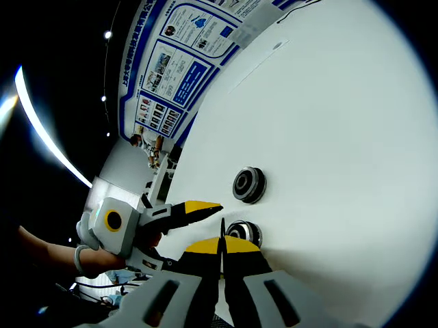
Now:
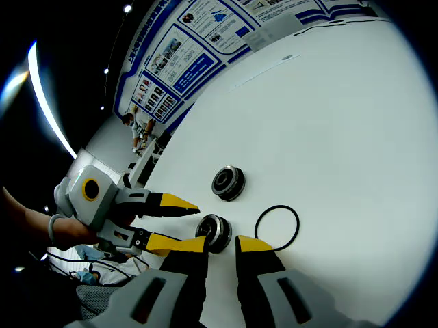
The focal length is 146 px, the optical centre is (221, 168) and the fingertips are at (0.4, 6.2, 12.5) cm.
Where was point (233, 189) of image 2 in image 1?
[255, 191]
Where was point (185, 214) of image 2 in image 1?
[210, 215]
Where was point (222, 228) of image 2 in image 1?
[251, 233]
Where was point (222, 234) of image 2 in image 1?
[252, 240]
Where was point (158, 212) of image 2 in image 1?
[184, 223]
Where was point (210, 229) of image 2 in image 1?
[239, 236]
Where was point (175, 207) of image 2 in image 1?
[200, 210]
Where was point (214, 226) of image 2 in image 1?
[243, 232]
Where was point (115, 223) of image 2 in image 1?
[143, 252]
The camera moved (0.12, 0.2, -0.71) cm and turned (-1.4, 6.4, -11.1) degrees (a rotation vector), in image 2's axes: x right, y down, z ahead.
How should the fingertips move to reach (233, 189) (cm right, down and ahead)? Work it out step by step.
Match in image 1: (255, 191)
Lens distortion: small
Corrected for the turn = (255, 191) rotated by (1.4, -6.4, 11.1) degrees = (234, 191)
Parallax in y = 191 - 189 = 2 px, too small to triangulate
Depth ~ 16.3 cm
Right of the camera = (x - centre x) * depth / focal length = (233 - 221) * 16.3 / 146 = 1.3 cm
Down from the camera = (y - centre y) * depth / focal length = (189 - 168) * 16.3 / 146 = 2.3 cm
Offset = (right, down, depth) - fingertips = (1.3, 2.3, 16.3) - (0.4, 6.2, 12.5) = (0.9, -3.9, 3.8) cm
Is that point where the fingertips would close? no
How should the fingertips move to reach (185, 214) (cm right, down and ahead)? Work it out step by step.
Match in image 1: (210, 215)
Lens distortion: small
Corrected for the turn = (210, 215) rotated by (1.4, -6.4, 11.1) degrees = (185, 207)
Parallax in y = 207 - 214 = -7 px, too small to triangulate
Depth ~ 15.9 cm
Right of the camera ~ -4.2 cm
Down from the camera ~ 5.3 cm
Offset = (right, down, depth) - fingertips = (-4.2, 5.3, 15.9) - (0.4, 6.2, 12.5) = (-4.6, -0.9, 3.4) cm
Is that point where the fingertips would close? no
